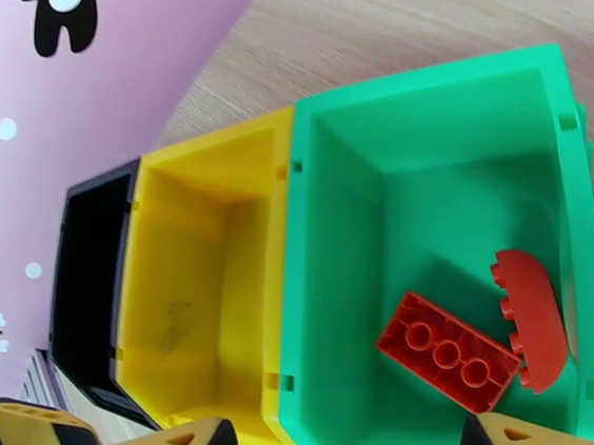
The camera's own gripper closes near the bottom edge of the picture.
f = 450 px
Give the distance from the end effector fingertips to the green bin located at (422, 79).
13.7 cm
